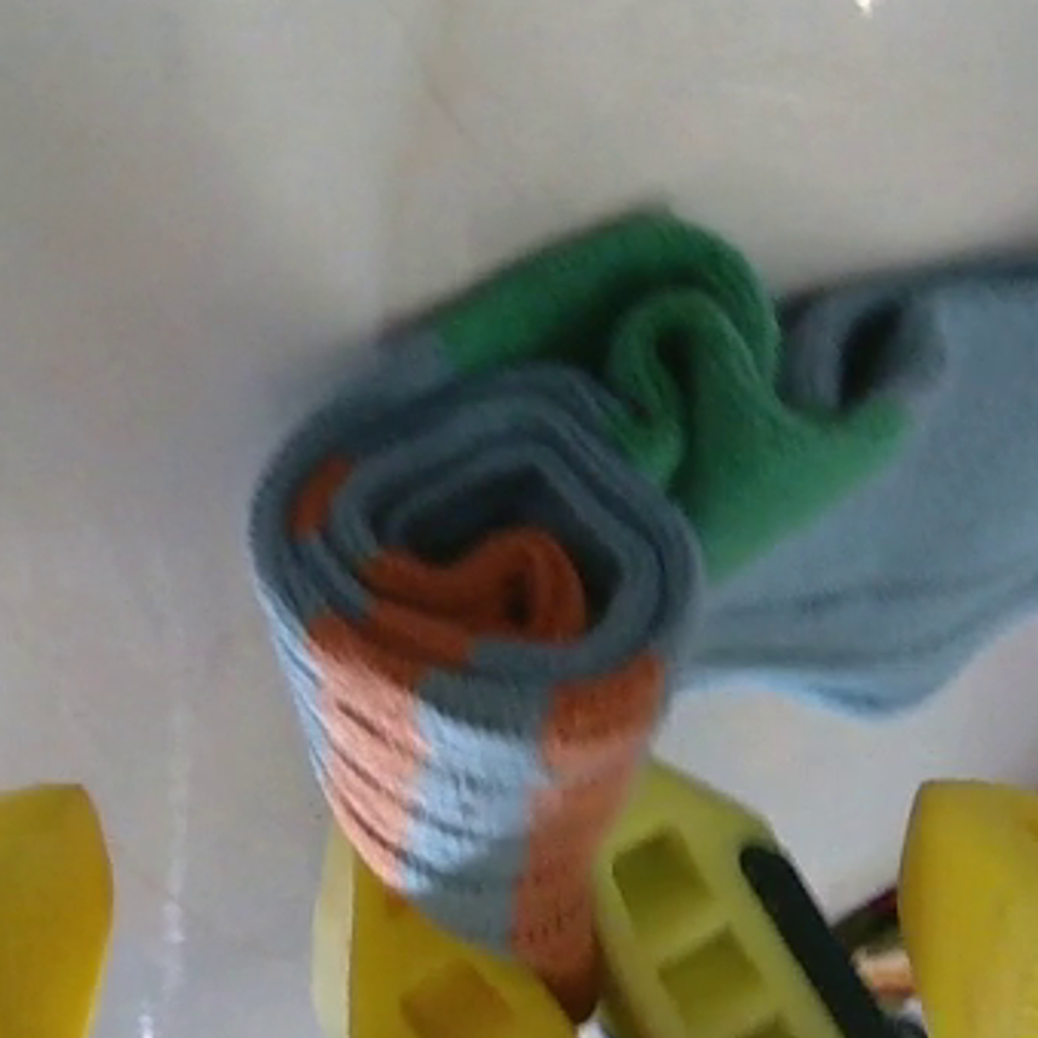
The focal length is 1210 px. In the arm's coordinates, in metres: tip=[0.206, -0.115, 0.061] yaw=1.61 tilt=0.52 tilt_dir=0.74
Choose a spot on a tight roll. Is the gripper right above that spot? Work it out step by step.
Tight roll: at (482, 583)
Where the gripper would land: (406, 593)
Gap right in the picture ≈ 0.007 m
Gap up in the picture ≈ 0.002 m
Picture right, in the arm's axes = (cos(yaw), sin(yaw)) = (cos(1.61), sin(1.61)) = (-0.039, 0.999)
Picture up, in the arm's axes = (-sin(yaw), cos(yaw)) = (-0.999, -0.039)
Move = gap right × picture right + gap up × picture up = 0.007 × (-0.039, 0.999) + 0.002 × (-0.999, -0.039) = (-0.002, 0.007) m
Target = tip + move = (0.206, -0.115) + (-0.002, 0.007) = (0.204, -0.108) m
Distance to move = √((-0.002)² + 0.007²) = 0.007 m
Lined up (within 0.02 m)? 0.007 < 0.02, so yes
